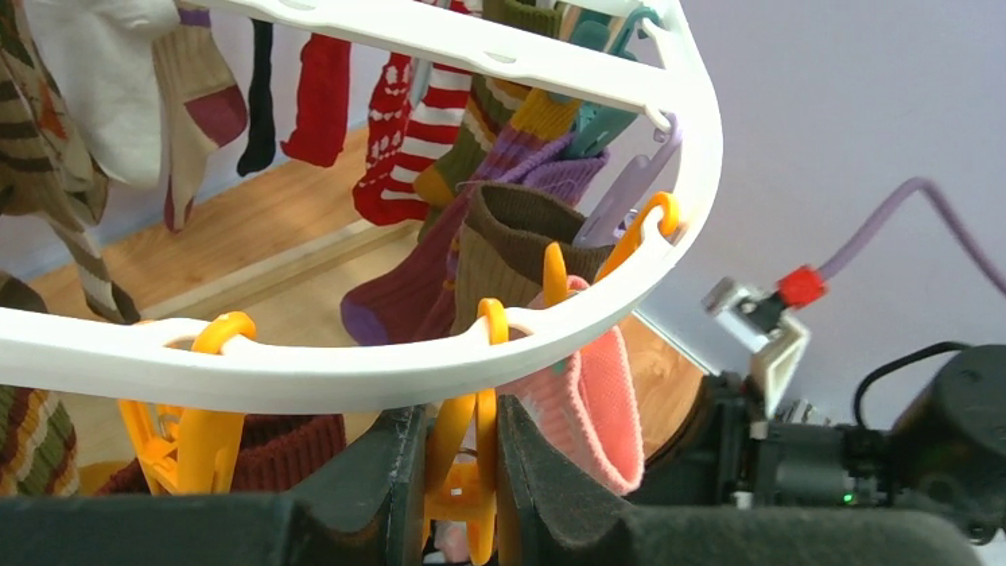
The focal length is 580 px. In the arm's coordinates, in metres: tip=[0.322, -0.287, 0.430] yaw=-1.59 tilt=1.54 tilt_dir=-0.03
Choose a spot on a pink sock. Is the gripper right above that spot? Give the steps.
Pink sock: pixel (575, 396)
Where the gripper would land: (462, 401)
Offset right in the picture ≈ 0.048 m
Offset up in the picture ≈ 0.029 m
Picture right, in the arm's axes = (cos(yaw), sin(yaw)) = (cos(-1.59), sin(-1.59)) = (-0.019, -1.000)
Picture up, in the arm's axes = (-sin(yaw), cos(yaw)) = (1.000, -0.019)
Move = offset right * picture right + offset up * picture up = 0.048 * (-0.019, -1.000) + 0.029 * (1.000, -0.019) = (0.028, -0.049) m
Goal = tip + move = (0.322, -0.287) + (0.028, -0.049) = (0.350, -0.336) m
Distance to move = sqrt(0.028^2 + (-0.049)^2) = 0.056 m
Lined up (within 0.02 m)? 0.056 >= 0.02, so no
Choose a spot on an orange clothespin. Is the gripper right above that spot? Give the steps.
Orange clothespin: pixel (461, 484)
Where the gripper would land: (462, 401)
Offset right in the picture ≈ -0.001 m
Offset up in the picture ≈ -0.023 m
Picture right, in the arm's axes = (cos(yaw), sin(yaw)) = (cos(-1.59), sin(-1.59)) = (-0.019, -1.000)
Picture up, in the arm's axes = (-sin(yaw), cos(yaw)) = (1.000, -0.019)
Move = offset right * picture right + offset up * picture up = -0.001 * (-0.019, -1.000) + (-0.023) * (1.000, -0.019) = (-0.023, 0.001) m
Goal = tip + move = (0.322, -0.287) + (-0.023, 0.001) = (0.299, -0.286) m
Distance to move = sqrt((-0.023)^2 + 0.001^2) = 0.023 m
Lined up (within 0.02 m)? 0.023 >= 0.02, so no
